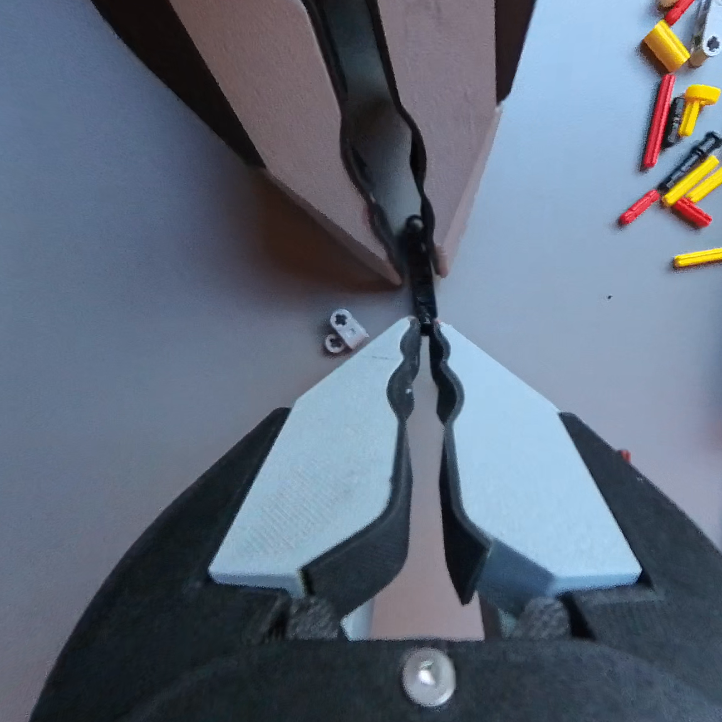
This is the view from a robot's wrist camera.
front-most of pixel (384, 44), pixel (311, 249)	Pixel (384, 44)
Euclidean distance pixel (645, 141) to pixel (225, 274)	16.5 cm
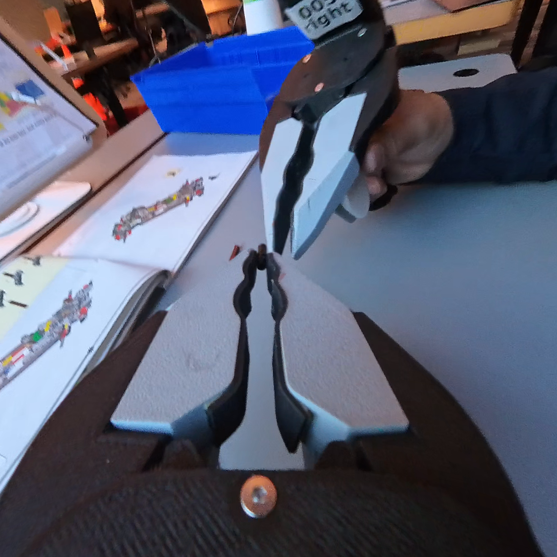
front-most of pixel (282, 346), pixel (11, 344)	Pixel (282, 346)
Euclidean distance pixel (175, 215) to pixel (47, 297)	16.1 cm
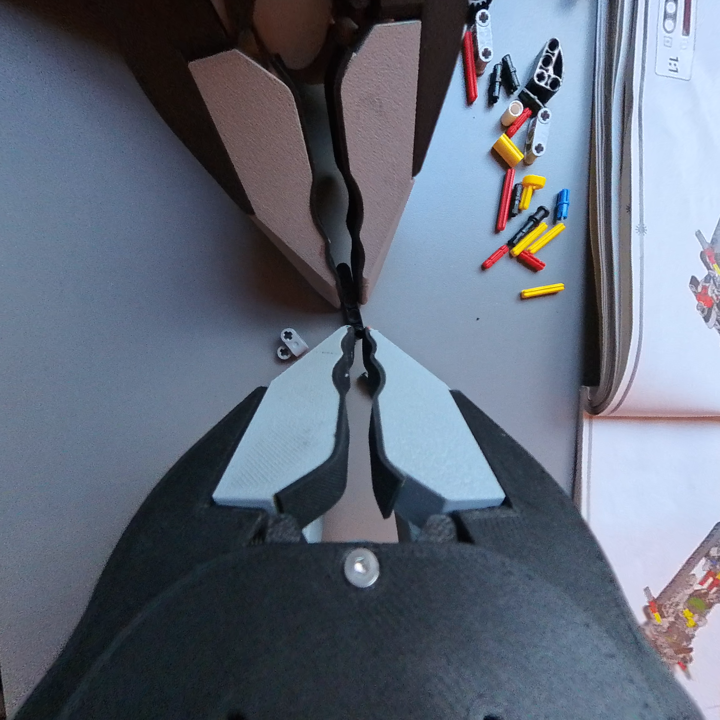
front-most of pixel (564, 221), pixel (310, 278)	Pixel (310, 278)
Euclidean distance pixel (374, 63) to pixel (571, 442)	20.7 cm
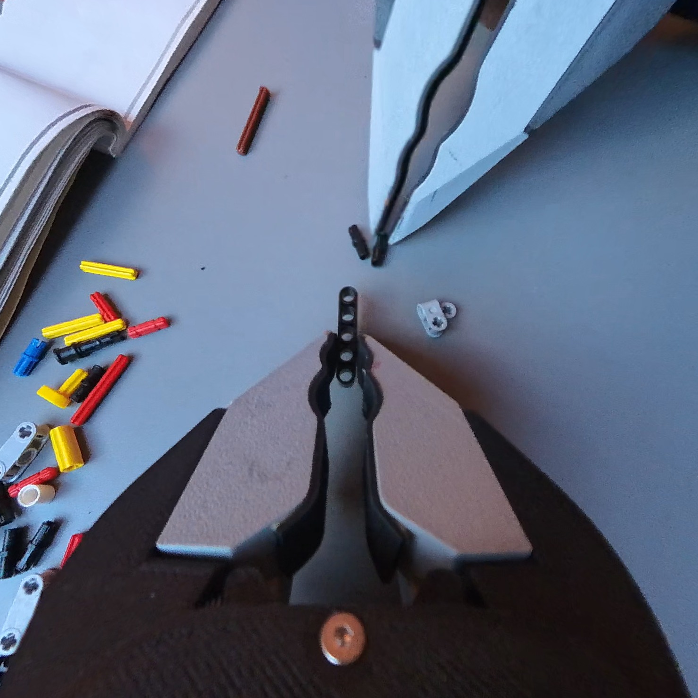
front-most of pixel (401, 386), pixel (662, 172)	Pixel (401, 386)
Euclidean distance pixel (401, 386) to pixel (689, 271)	17.0 cm
